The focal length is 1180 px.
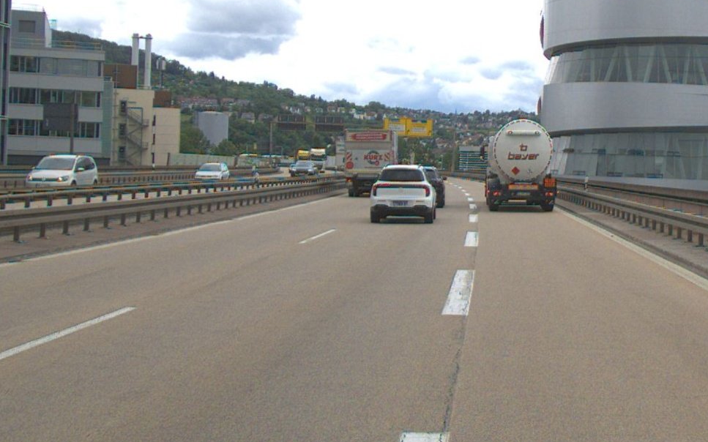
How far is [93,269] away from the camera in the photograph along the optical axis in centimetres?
1853

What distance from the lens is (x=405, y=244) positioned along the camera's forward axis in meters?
24.6

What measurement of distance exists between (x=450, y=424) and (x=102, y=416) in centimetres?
219

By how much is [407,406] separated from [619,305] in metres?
6.39

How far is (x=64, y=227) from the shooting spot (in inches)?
1015

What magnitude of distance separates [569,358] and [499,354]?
608 mm

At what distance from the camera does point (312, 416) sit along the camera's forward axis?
761cm

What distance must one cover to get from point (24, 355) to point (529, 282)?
8.16m

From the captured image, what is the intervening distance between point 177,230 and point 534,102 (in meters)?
18.4

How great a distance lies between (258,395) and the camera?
27.1 ft

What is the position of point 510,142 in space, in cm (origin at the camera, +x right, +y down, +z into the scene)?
(583, -278, 4371)

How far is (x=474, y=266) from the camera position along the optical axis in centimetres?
1924

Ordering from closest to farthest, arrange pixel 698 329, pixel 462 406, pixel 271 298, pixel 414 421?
pixel 414 421 → pixel 462 406 → pixel 698 329 → pixel 271 298

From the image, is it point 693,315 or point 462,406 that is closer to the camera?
point 462,406

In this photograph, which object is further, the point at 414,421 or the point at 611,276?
the point at 611,276

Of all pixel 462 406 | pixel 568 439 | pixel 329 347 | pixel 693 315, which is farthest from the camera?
pixel 693 315

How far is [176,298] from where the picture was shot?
14.3 m

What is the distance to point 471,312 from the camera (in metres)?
13.1

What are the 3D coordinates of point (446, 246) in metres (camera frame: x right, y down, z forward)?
(1.87, 0.49, 24.04)

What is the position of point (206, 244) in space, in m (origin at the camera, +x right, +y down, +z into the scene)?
(-2.96, 0.45, 24.40)

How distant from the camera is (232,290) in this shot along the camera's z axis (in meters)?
15.4

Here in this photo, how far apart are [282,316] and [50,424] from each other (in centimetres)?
529

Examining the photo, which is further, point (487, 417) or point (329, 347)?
point (329, 347)
